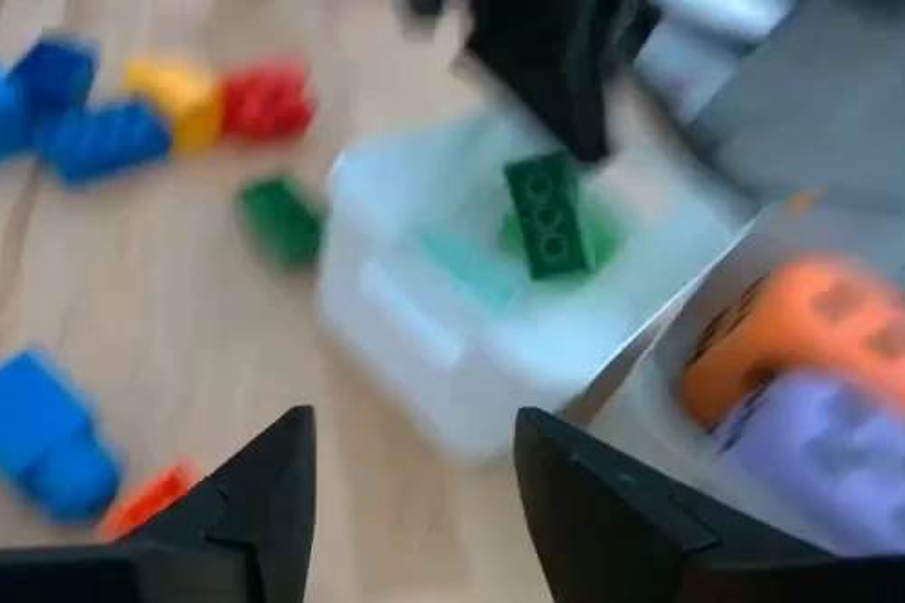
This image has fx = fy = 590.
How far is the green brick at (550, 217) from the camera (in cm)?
29.7
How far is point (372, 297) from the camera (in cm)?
25.5
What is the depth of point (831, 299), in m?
0.28
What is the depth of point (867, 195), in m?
2.59
